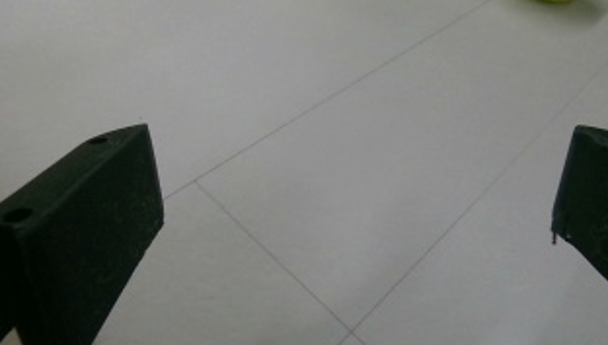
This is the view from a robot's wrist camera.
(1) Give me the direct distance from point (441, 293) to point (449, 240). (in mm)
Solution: 24 mm
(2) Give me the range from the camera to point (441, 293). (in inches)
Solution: 5.9 in
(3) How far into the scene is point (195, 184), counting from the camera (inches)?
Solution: 7.2 in
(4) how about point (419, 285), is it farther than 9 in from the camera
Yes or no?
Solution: No
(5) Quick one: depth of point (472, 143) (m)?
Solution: 0.202 m
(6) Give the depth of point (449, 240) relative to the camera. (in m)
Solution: 0.164 m
